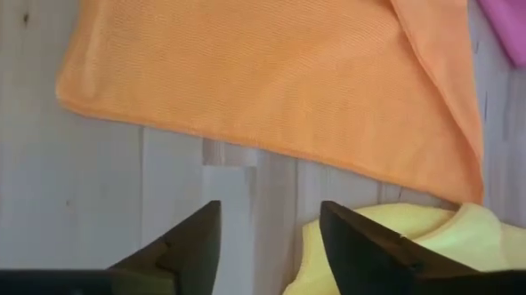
**Question:** Suppose two copies of the cloth at pixel [465, 235] slid sideways at the same speed in opposite directions. Which way, right or left, is the one that exits the photo first going?
**Answer:** right

**Question:** If a spotlight crossed the photo starting at the right edge, would it light the cloth at pixel [465, 235] after or before lighting the centre?
**Answer:** before

